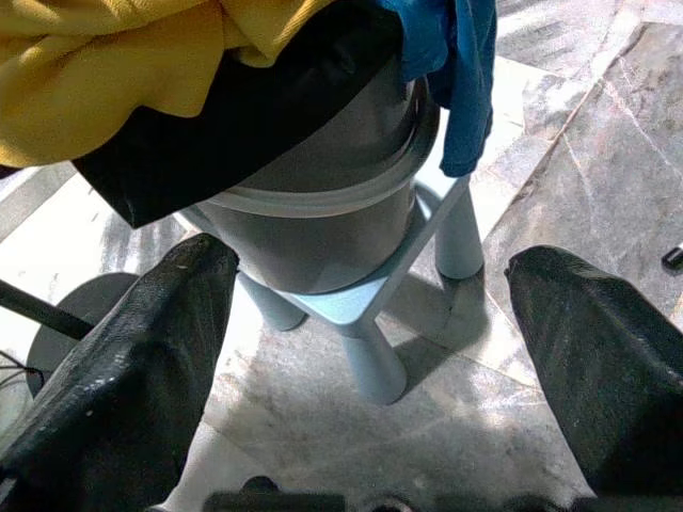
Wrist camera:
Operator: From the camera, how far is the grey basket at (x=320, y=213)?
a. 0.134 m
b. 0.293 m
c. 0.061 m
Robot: b. 0.293 m
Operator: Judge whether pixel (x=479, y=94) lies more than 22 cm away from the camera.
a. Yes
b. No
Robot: a. Yes
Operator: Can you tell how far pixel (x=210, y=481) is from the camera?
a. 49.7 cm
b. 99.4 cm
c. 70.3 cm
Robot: c. 70.3 cm
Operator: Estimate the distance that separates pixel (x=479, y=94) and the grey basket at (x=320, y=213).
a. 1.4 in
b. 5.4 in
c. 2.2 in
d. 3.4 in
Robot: b. 5.4 in
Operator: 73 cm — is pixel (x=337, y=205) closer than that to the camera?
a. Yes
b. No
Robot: a. Yes
